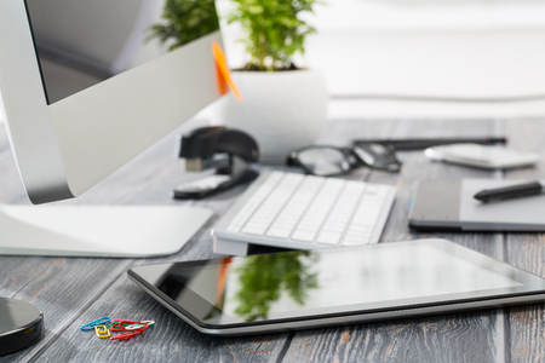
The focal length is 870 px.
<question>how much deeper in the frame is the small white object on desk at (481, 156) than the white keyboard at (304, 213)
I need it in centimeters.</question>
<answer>Approx. 16.6 centimetres</answer>
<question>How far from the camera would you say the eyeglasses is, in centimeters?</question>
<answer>Approx. 90.3 centimetres</answer>
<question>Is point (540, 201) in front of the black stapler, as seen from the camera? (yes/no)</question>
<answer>Yes</answer>
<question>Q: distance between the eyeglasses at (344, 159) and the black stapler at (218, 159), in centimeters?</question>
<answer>Approx. 13.5 centimetres</answer>
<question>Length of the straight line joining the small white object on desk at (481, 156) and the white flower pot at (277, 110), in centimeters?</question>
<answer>Approx. 21.8 centimetres</answer>
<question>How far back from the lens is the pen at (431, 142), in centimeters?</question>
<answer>Approx. 100.1 centimetres</answer>
